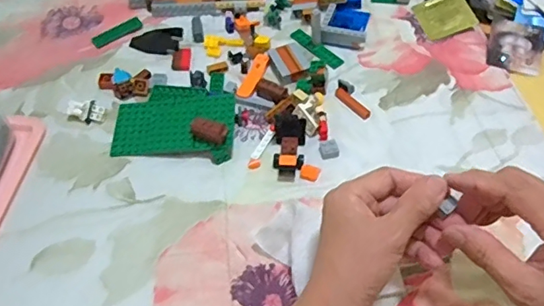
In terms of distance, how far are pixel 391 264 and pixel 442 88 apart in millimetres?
287

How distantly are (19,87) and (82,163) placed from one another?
0.14 meters

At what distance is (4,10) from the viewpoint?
66.3 cm

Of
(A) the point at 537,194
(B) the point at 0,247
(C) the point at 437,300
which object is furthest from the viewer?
(B) the point at 0,247

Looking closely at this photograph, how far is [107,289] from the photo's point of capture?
437mm

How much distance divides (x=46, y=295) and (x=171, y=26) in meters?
0.35

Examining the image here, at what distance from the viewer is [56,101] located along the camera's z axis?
1.871 feet

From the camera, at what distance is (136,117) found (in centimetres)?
54.9

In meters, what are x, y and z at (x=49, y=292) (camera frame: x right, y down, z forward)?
(-0.187, 0.117, 0.437)

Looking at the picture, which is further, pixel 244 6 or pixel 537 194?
pixel 244 6

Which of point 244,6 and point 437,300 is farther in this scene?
point 244,6

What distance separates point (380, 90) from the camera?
56.6 cm

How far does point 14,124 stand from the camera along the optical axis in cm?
54.3

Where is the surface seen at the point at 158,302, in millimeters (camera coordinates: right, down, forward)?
(-93, 123, 427)

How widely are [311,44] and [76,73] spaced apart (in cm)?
27.4

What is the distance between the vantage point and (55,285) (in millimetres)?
440

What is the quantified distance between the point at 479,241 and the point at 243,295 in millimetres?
190

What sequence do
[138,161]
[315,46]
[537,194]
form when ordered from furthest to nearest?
[315,46]
[138,161]
[537,194]

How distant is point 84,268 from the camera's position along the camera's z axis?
450 millimetres

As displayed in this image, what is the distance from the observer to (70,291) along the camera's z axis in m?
0.43

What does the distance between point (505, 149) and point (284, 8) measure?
12.24 inches

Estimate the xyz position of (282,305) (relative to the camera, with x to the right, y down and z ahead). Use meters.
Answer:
(0.008, 0.124, 0.422)

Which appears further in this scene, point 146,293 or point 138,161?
point 138,161
